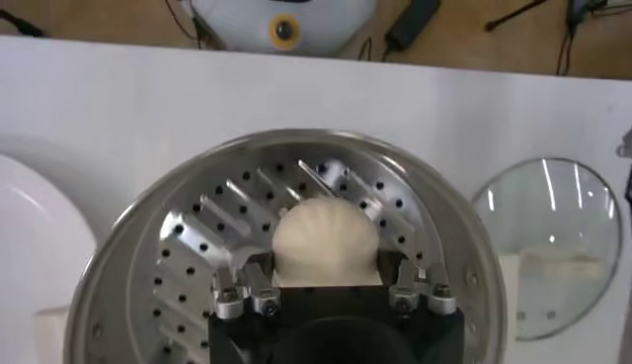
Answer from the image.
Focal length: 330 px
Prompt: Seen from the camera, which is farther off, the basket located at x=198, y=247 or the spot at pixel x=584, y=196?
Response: the spot at pixel x=584, y=196

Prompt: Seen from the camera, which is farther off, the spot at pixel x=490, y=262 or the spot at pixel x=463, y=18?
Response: the spot at pixel x=463, y=18

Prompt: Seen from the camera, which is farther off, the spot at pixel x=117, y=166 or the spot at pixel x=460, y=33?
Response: the spot at pixel x=460, y=33

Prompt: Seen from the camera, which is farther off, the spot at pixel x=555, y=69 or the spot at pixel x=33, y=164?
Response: the spot at pixel x=555, y=69

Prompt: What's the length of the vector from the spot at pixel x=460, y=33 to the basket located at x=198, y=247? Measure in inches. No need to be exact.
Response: approx. 52 inches

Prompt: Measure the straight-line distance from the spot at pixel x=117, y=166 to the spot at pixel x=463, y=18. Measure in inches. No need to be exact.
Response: approx. 51 inches

